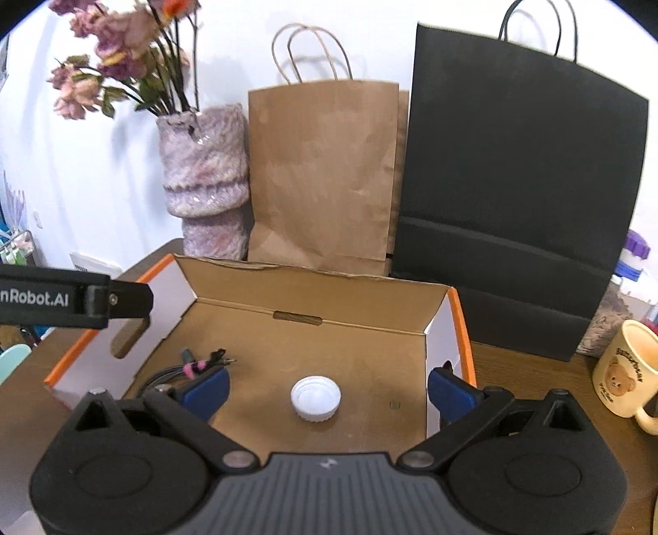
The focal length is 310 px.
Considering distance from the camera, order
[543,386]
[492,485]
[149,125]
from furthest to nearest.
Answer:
[149,125]
[543,386]
[492,485]

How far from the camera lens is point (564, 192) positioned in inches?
8.42

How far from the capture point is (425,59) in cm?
20.4

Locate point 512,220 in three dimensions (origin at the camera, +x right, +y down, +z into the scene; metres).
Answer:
(0.176, -0.074, 0.252)

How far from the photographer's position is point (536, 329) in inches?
11.53

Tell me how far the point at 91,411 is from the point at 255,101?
1.346 feet

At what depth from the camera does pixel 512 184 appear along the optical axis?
0.772 ft

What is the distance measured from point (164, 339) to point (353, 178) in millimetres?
289

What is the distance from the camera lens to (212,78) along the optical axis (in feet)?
1.217

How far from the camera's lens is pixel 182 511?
0.123 feet

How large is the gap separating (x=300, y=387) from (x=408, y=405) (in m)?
0.100

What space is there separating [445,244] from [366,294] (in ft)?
0.319

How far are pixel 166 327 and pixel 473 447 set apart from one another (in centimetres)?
34.7

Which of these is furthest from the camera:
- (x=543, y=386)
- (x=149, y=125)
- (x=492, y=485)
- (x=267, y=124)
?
(x=149, y=125)

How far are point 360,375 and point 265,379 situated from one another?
0.093 metres

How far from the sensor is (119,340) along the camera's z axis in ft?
0.839

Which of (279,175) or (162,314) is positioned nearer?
(162,314)

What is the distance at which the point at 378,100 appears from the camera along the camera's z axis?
0.287m

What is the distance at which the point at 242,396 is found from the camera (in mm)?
268

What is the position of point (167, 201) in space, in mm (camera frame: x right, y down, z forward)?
(-233, -138, 378)

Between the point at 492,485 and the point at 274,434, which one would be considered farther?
the point at 274,434

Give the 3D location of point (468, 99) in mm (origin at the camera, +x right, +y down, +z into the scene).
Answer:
(124, -178, 211)

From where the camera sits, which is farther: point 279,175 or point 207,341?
point 279,175
